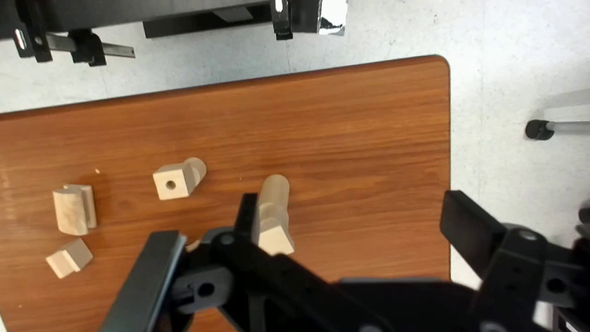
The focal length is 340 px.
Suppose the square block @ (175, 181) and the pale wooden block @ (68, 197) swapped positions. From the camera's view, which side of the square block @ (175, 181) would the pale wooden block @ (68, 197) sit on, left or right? right
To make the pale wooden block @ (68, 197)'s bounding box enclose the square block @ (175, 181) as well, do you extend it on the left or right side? right
